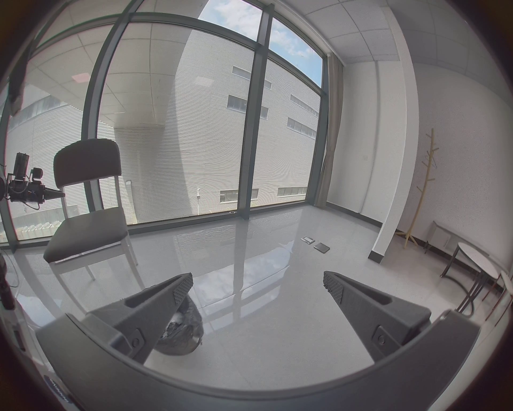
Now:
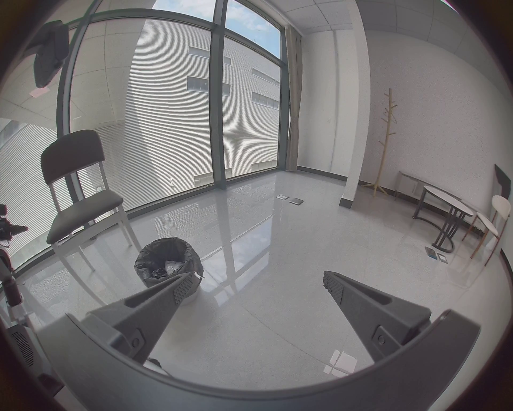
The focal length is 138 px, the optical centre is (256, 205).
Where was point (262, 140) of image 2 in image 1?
[294, 170]
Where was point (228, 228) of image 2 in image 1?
[241, 269]
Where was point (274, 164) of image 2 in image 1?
[303, 197]
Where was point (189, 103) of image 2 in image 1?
[226, 121]
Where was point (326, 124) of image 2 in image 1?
[363, 161]
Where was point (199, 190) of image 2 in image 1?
[221, 216]
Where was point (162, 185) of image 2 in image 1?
[182, 202]
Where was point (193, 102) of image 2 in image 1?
[231, 120]
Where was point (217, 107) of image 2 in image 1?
[253, 131]
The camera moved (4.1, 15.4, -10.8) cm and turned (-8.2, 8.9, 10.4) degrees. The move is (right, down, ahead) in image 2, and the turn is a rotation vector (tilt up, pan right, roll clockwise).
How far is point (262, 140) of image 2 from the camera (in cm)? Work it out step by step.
In image 1: (294, 170)
Lens distortion: small
Corrected for the turn = (294, 170) rotated by (8.2, -8.9, -10.4) degrees = (264, 145)
Parallax in y = 145 − 140 = 5 px, too small to triangulate
Depth ≈ 219.2 cm
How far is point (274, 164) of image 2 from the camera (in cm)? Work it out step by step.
In image 1: (303, 197)
Lens distortion: small
Corrected for the turn = (303, 197) rotated by (8.2, -8.9, -10.4) degrees = (277, 171)
Parallax in y = 171 − 164 = 7 px, too small to triangulate
Depth ≈ 265.8 cm
